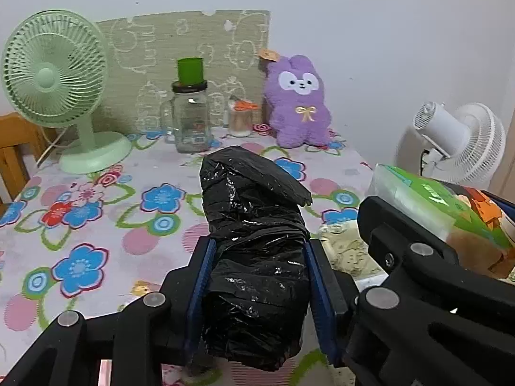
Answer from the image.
Query: In image coordinates where x increases rightward, what sign, positive or negative, does the horizontal displacement from the purple plush toy to the green desk fan have?
Result: negative
Query: In a horizontally flipped copy of this photo, which side would the green desk fan be on compared with the purple plush toy, right or left?
Result: right
